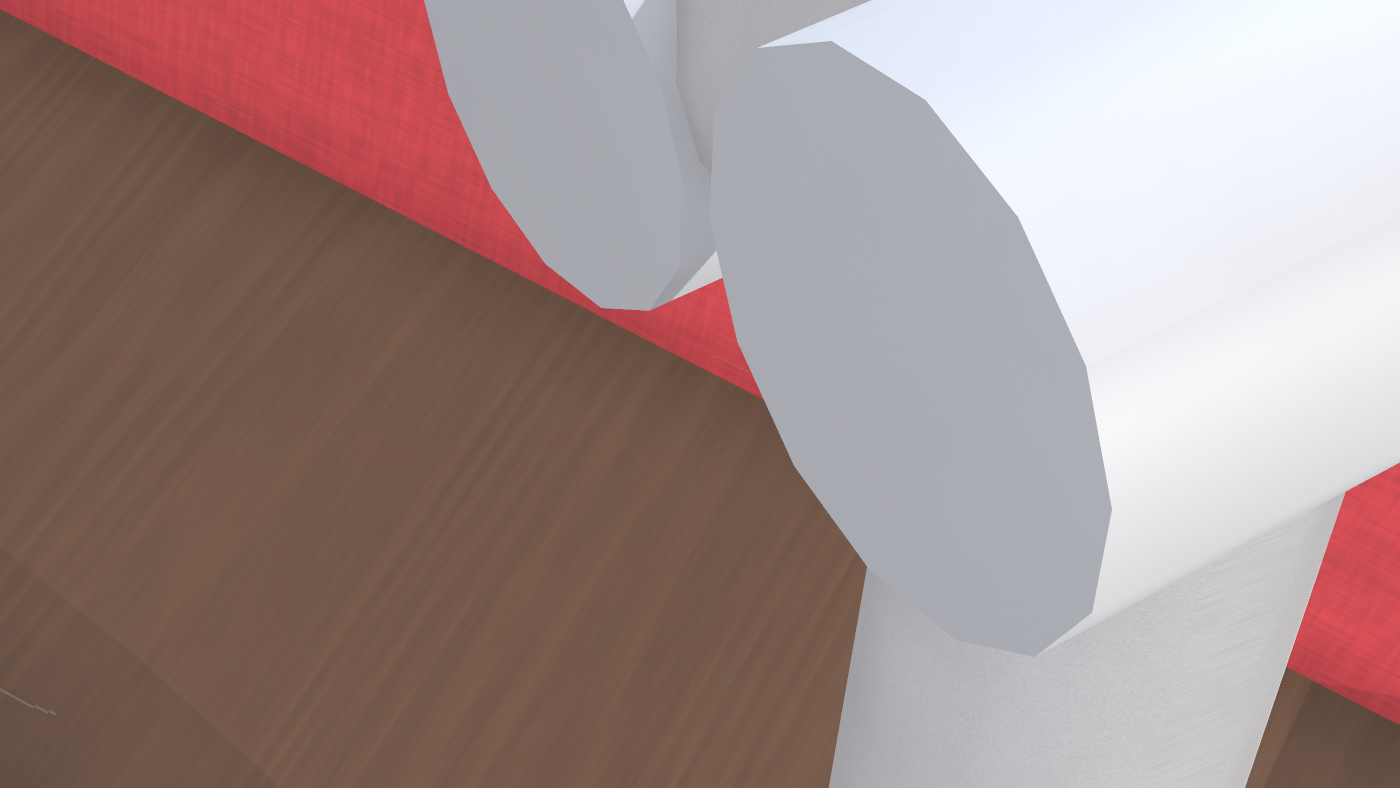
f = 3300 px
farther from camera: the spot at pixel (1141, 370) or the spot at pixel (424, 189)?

the spot at pixel (424, 189)

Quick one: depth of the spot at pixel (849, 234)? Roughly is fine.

0.49 m

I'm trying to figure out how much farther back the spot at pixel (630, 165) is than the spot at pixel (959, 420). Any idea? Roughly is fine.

0.16 m

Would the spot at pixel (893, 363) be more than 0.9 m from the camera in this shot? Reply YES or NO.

NO

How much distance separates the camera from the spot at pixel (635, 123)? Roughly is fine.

0.64 m

